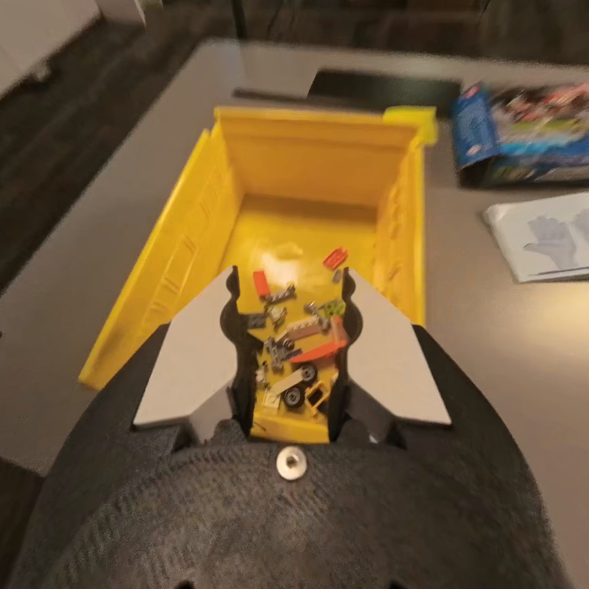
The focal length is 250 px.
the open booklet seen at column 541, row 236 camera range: 29 centimeters
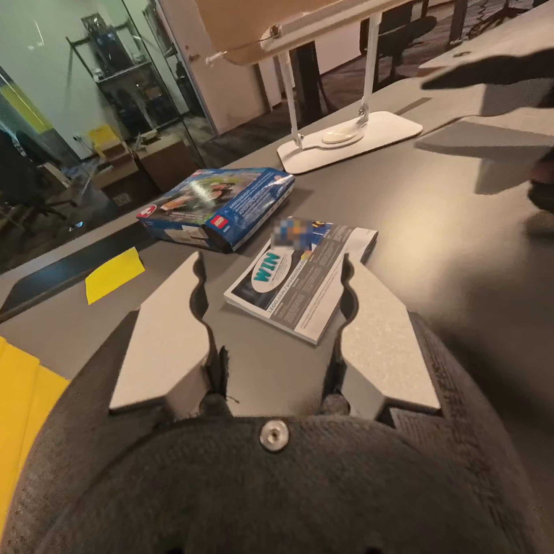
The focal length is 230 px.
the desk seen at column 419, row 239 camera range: 22 centimeters
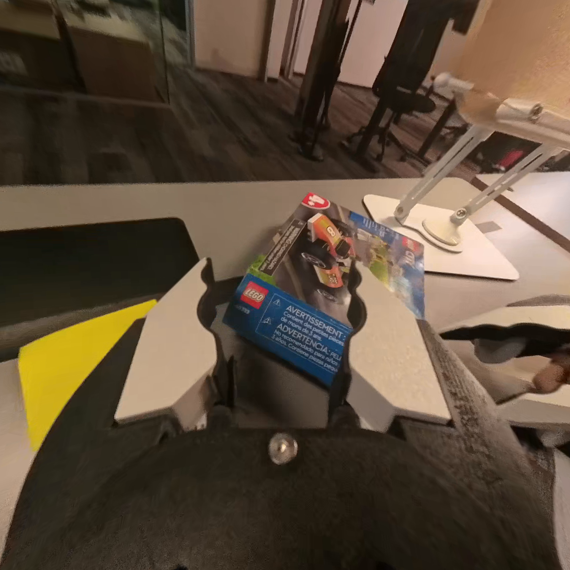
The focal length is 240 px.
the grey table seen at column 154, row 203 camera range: 25 centimeters
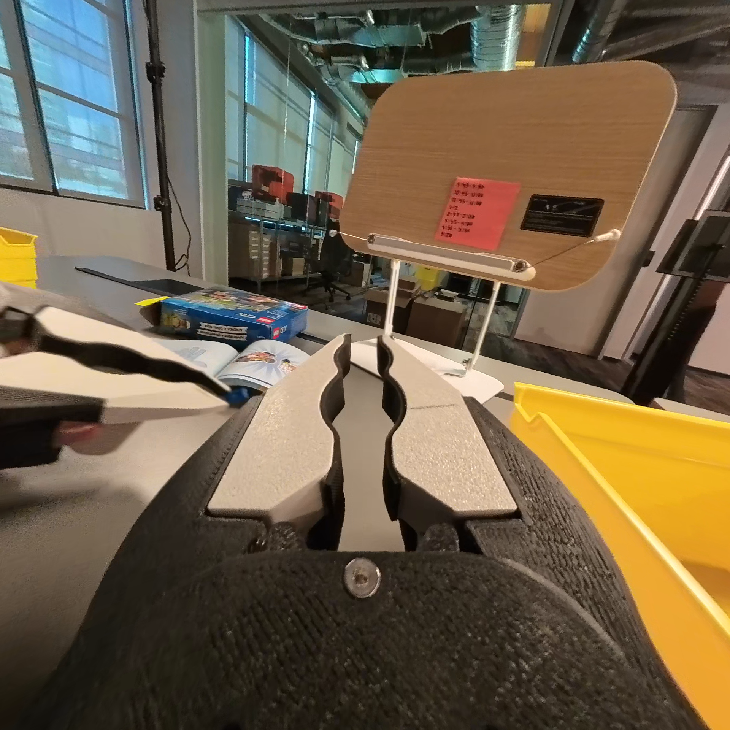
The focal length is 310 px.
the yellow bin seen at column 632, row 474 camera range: 19 centimeters
